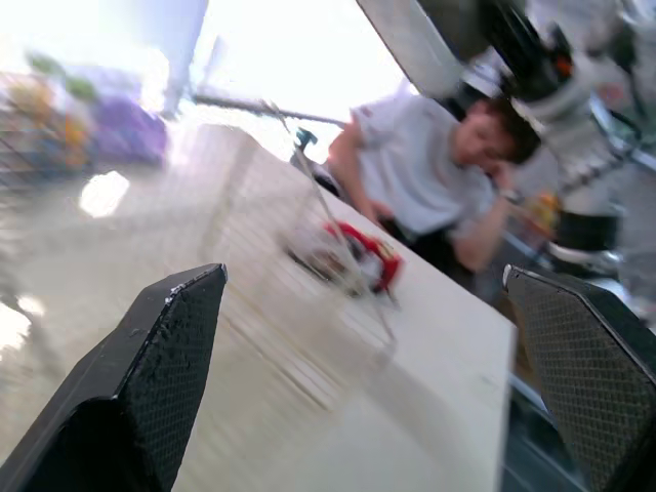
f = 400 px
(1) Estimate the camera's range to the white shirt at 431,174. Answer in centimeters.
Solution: 107.3
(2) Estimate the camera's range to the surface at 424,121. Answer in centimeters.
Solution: 104.7
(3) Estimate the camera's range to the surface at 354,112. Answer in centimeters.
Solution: 105.9
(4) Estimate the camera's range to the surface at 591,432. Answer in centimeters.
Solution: 6.9
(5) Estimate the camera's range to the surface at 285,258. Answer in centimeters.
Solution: 57.8
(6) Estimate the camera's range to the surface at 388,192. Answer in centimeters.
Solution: 106.5
